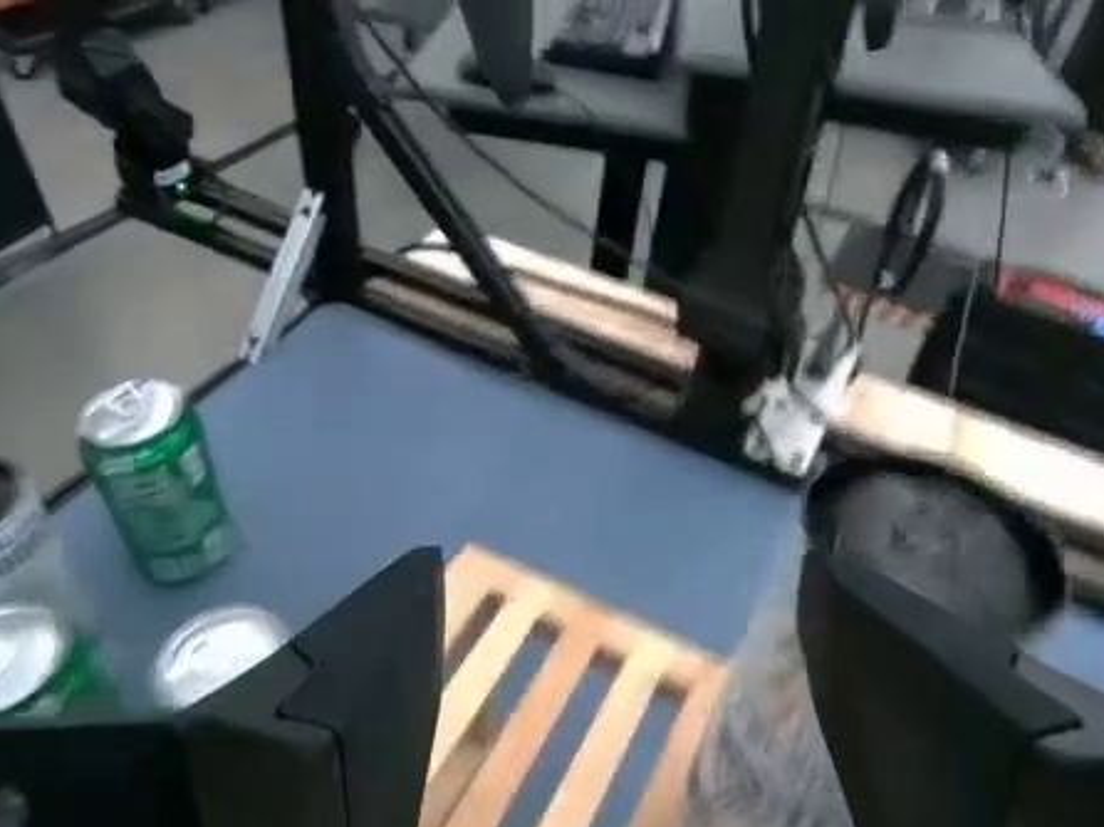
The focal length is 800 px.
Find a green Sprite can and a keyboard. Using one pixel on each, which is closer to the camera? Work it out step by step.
Green Sprite can: pixel (139, 429), depth ≈ 43.4 cm
Keyboard: pixel (625, 50), depth ≈ 99.9 cm
Compare the depths: 43.4 < 99.9
Answer: green Sprite can
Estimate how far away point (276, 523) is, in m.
0.547
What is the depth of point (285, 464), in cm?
58.7
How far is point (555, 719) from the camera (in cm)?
29.3
